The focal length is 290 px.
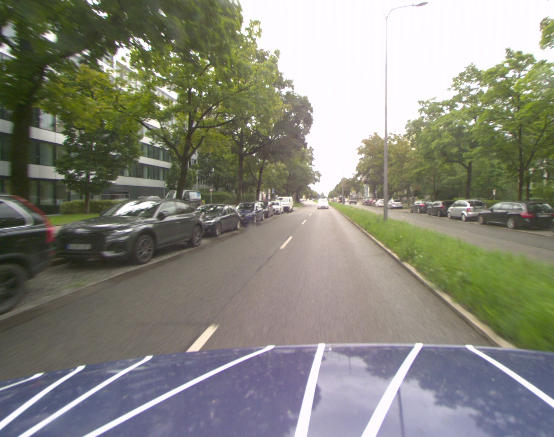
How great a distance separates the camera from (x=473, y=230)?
1353 cm

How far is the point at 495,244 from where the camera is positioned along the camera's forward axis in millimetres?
9340

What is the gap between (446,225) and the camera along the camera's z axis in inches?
633

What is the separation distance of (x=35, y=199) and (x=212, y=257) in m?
30.3

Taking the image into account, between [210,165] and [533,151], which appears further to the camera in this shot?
[210,165]

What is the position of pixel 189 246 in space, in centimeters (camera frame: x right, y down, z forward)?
(-278, 89, 1019)

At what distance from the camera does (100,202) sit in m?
29.7

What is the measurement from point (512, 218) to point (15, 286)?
18.4 m

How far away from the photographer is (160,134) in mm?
14585

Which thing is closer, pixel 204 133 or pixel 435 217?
pixel 204 133

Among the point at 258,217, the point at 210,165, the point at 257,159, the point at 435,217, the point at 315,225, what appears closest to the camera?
the point at 315,225

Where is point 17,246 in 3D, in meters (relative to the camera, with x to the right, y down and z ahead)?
(-3.70, 0.38, 4.90)

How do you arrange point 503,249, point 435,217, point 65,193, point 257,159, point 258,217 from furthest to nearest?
point 65,193, point 257,159, point 435,217, point 258,217, point 503,249

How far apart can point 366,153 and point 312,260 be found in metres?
51.3

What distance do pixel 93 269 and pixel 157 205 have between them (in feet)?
7.25

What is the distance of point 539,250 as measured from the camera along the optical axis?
25.9 ft

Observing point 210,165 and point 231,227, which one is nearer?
point 231,227

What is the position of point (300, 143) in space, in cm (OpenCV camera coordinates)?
(207, -613, 2302)

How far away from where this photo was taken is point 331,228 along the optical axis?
615 inches

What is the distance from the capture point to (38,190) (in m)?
29.0

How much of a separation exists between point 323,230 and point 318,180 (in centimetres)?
5864

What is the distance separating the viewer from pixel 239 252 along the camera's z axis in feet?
31.9

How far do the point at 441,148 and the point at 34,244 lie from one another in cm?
2379
